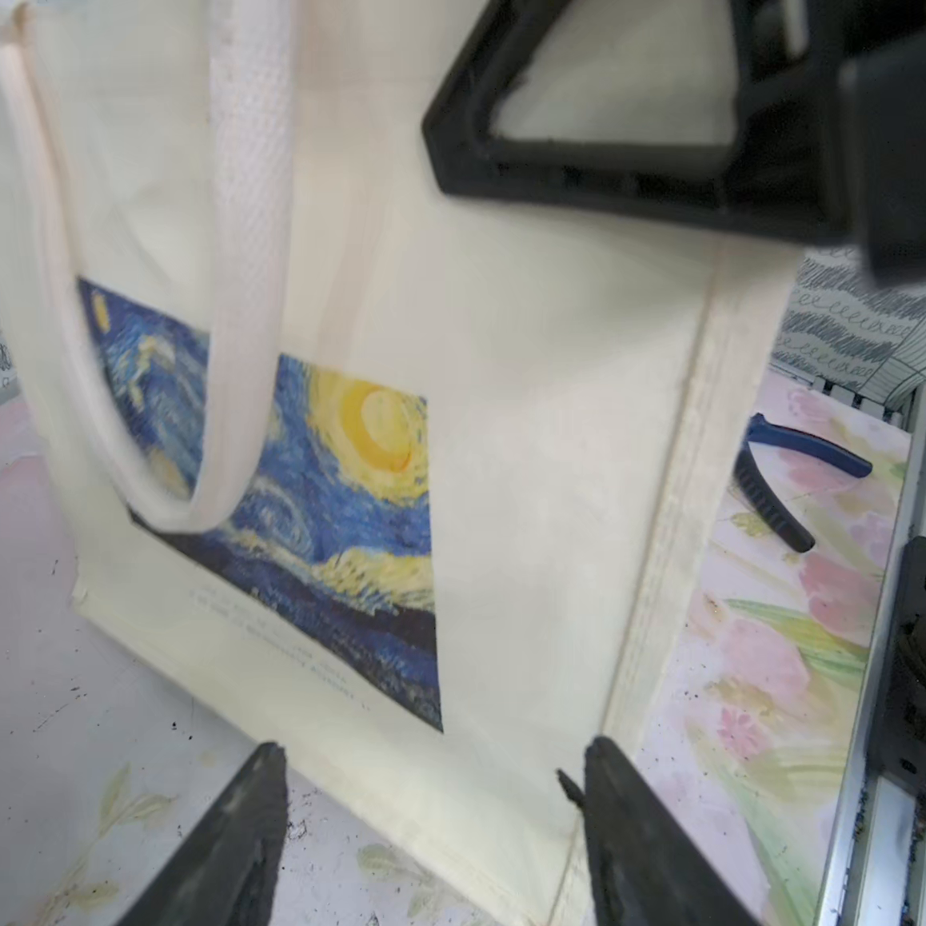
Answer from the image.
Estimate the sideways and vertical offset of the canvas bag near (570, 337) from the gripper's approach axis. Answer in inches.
right 1.2 in, up 2.2 in
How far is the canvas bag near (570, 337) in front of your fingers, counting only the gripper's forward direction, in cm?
approx. 5.9 cm
